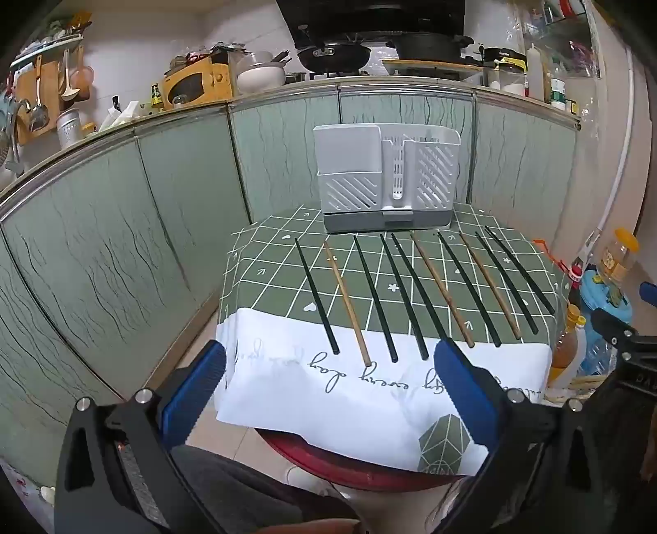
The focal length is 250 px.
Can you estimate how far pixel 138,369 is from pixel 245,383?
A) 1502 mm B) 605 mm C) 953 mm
B) 605 mm
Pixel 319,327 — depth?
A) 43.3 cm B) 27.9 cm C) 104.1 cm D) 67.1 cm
B) 27.9 cm
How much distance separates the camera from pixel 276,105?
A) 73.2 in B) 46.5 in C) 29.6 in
C) 29.6 in
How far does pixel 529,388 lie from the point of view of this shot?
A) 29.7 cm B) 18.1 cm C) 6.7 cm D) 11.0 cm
B) 18.1 cm
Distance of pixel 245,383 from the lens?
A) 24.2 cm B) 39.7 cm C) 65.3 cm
A) 24.2 cm
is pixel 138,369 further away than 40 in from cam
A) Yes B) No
B) No
